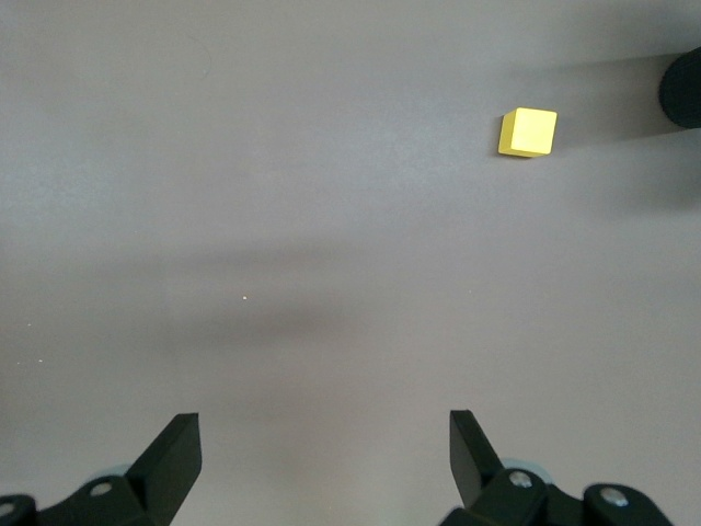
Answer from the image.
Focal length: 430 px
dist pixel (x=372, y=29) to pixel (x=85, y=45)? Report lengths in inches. 14.5 in
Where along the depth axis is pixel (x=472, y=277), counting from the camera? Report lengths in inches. 22.9 in
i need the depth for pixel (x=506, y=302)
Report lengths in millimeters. 587 mm
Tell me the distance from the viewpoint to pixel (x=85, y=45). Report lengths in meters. 0.539 m
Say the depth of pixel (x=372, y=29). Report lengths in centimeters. 53.4 cm
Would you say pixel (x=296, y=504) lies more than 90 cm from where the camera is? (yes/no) no
